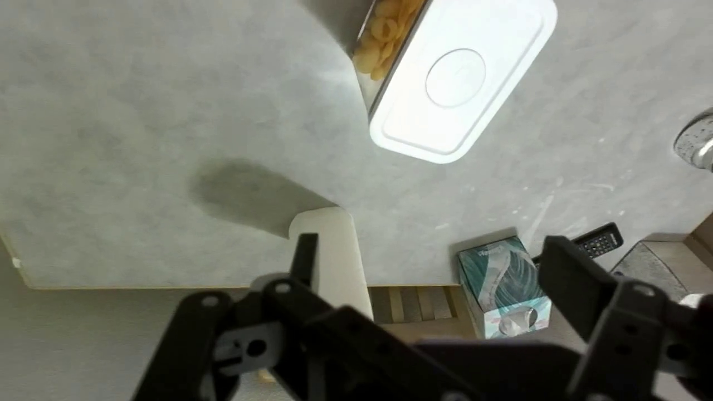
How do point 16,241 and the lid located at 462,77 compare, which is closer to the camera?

lid located at 462,77

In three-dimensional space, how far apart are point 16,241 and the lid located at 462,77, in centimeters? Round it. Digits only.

66

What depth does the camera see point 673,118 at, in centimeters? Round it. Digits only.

61

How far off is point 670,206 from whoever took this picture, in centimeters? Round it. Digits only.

75

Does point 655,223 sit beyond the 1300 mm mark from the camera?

No

